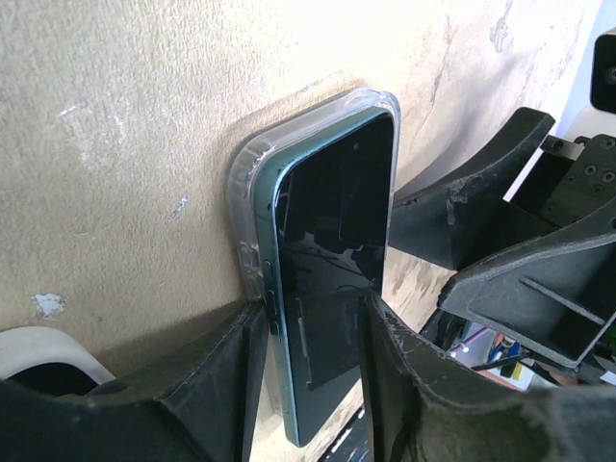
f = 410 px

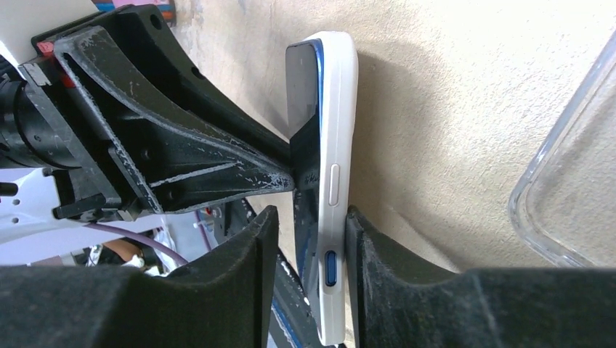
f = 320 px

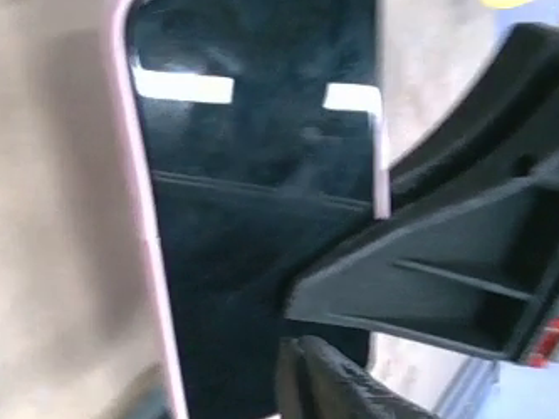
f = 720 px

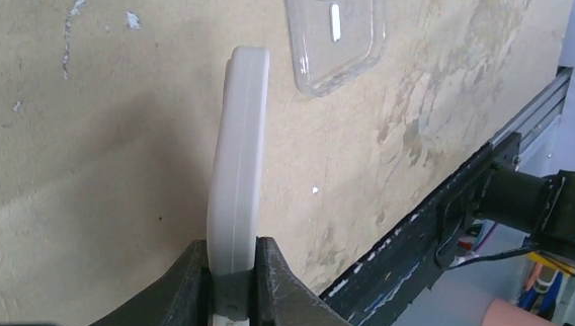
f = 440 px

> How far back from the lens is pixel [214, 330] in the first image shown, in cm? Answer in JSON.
{"answer_cm": 10.8}
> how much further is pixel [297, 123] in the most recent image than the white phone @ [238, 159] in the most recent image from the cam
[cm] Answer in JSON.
{"answer_cm": 15.1}
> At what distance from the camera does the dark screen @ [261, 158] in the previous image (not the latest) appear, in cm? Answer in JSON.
{"answer_cm": 20.1}
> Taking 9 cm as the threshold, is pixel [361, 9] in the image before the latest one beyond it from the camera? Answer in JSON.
{"answer": true}
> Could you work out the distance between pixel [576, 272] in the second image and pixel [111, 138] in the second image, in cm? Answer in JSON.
{"answer_cm": 17.4}
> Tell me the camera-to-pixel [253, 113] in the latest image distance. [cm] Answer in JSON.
{"answer_cm": 11.5}
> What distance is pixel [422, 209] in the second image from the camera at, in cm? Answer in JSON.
{"answer_cm": 14.1}
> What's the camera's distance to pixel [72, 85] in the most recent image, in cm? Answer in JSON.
{"answer_cm": 15.5}
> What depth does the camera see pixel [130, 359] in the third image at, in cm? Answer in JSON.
{"answer_cm": 26.7}
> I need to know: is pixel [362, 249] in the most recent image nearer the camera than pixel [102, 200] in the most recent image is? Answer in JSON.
{"answer": false}
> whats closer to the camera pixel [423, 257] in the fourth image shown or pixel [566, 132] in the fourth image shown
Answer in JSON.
{"answer": "pixel [423, 257] in the fourth image shown"}
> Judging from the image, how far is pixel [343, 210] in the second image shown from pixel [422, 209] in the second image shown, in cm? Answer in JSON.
{"answer_cm": 3.8}
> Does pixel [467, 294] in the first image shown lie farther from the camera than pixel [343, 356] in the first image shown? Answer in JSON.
{"answer": false}
